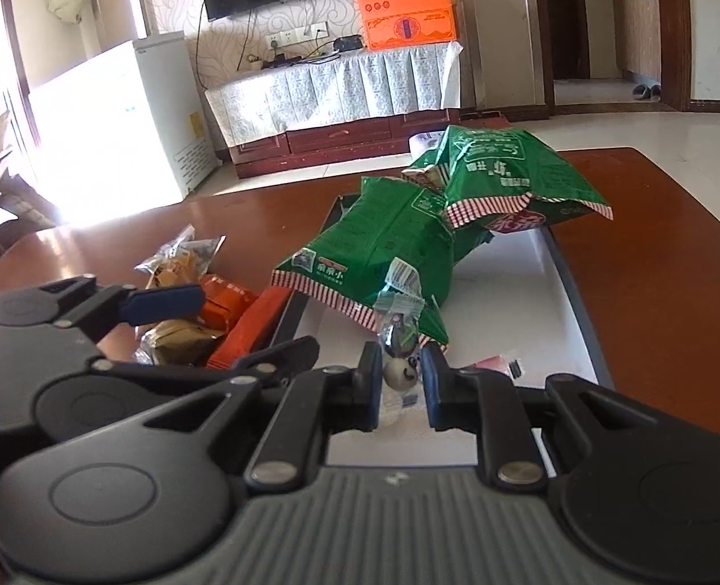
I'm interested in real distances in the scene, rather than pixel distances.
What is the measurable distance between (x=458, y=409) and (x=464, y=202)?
16.9cm

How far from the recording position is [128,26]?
190.9cm

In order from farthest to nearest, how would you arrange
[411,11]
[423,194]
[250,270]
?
[411,11] → [250,270] → [423,194]

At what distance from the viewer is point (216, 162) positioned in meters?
2.377

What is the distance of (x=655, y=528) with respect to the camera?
0.133 feet

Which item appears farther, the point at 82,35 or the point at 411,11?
the point at 82,35

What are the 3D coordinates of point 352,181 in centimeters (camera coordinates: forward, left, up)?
(52.6, 1.1, 14.1)

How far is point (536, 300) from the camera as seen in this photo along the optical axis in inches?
10.74

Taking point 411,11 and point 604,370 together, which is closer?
point 604,370

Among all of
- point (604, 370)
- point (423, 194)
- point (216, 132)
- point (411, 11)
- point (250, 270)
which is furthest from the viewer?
point (216, 132)

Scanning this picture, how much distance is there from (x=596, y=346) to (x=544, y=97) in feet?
7.476

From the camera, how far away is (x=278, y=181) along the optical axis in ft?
6.406

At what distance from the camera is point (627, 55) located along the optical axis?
2.446m

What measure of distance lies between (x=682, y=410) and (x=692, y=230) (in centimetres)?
20.9

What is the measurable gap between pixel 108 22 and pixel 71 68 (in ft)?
1.240

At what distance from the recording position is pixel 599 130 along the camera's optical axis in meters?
1.747

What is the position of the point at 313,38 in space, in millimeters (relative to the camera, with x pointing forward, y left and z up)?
(1965, 281, 1358)

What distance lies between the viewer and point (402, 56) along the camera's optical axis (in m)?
1.602

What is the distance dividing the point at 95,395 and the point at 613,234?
0.376 meters

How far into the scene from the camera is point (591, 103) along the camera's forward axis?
214.5 cm

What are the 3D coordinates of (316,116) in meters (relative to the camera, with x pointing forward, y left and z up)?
(1.850, 0.215, 0.819)

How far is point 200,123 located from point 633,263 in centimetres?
241.1

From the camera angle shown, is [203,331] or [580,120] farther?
[580,120]
